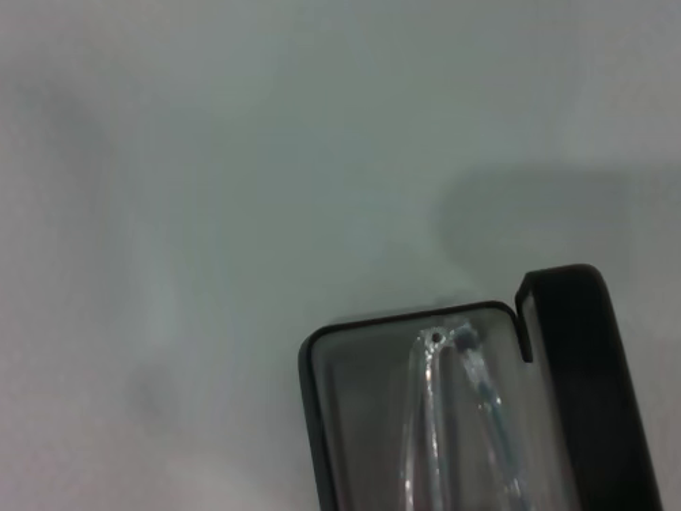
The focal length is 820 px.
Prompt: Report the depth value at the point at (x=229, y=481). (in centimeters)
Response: I'd estimate 25.9 cm.

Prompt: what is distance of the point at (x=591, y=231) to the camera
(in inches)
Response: Maybe 11.4 in.

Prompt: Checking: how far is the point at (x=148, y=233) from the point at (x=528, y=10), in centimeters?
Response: About 16.0 cm, straight-line.

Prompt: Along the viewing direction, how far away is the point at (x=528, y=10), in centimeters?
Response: Close to 30.3 cm.

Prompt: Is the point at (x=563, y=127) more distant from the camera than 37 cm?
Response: No.

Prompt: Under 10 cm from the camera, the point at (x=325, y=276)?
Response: No.

